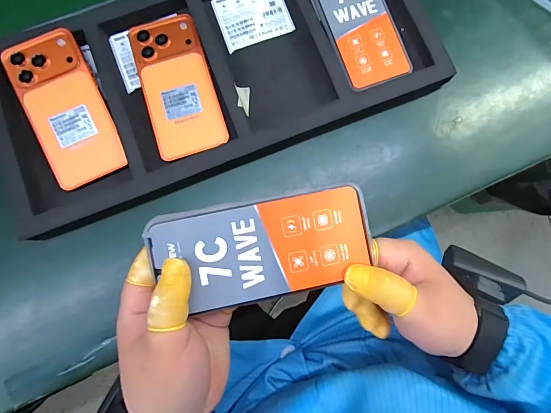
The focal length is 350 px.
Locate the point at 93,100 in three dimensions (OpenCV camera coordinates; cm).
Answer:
(-19.3, -11.6, 39.1)

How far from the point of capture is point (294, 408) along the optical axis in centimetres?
28.7

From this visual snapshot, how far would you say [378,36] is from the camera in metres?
0.378

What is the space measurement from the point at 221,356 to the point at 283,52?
323mm

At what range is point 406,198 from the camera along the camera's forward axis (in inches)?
15.01

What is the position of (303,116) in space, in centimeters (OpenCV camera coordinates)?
(3.2, -10.0, 37.8)

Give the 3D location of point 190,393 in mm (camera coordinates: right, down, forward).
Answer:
(-58, 130, 268)

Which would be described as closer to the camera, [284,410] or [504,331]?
[504,331]

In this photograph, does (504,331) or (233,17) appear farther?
(233,17)

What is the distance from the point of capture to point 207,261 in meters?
0.275

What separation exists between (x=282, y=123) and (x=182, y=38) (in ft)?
0.507

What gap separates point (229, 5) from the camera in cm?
40.9

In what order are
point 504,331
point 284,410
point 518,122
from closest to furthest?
point 504,331 < point 284,410 < point 518,122

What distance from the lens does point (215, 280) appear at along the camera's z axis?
276 mm

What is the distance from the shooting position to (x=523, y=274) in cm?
110.2

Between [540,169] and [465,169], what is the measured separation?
282 millimetres

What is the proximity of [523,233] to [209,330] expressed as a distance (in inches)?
46.48

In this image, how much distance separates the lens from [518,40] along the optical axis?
393 mm

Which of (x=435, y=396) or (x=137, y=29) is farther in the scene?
(x=137, y=29)

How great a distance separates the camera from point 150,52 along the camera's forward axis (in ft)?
1.317

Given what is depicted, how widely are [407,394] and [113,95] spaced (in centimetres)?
40.9

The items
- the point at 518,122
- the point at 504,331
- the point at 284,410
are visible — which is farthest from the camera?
the point at 518,122

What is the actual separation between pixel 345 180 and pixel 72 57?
327 millimetres
